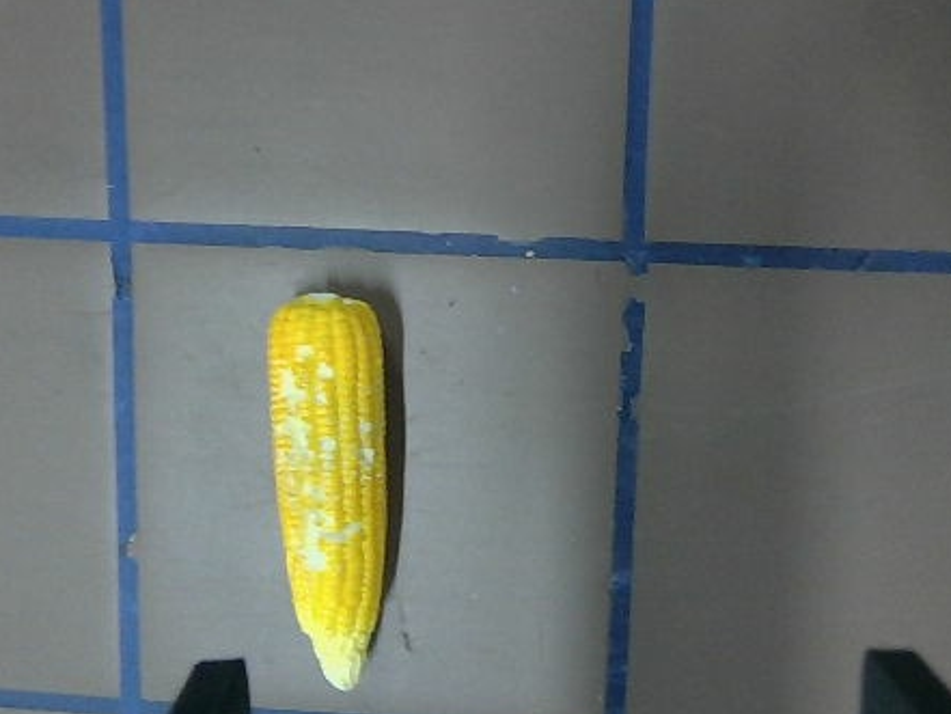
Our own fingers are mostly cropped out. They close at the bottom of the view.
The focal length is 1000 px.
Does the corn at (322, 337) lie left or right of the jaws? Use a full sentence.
Compared with the jaws, the corn at (322, 337) is off to the left.
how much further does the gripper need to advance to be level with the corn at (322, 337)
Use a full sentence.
The along-axis distance from the fingertips to the corn at (322, 337) works out to 11.2 in.
